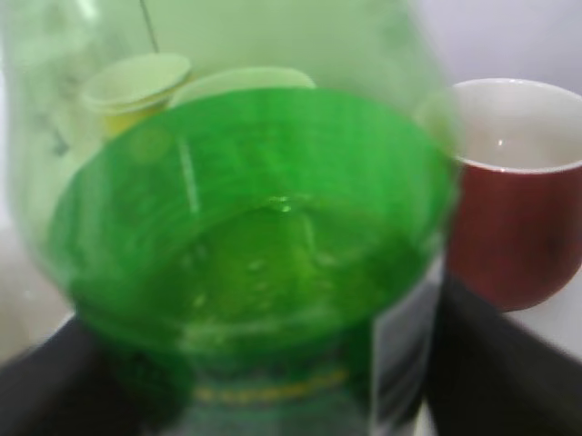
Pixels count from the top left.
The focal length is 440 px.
Estimate the distance between the camera and pixel (539,409). (Unit: centimeters) Digits only.
Answer: 6.0
For pixel (80,352) and pixel (18,275), whose distance to the camera is larger?
Answer: pixel (18,275)
Estimate depth: pixel (487,360). (Unit: centimeters) Digits only.
Answer: 7.4
How far into the scene is pixel (525,409), counting from the camera in centimeters? Digits only.
Answer: 6.1
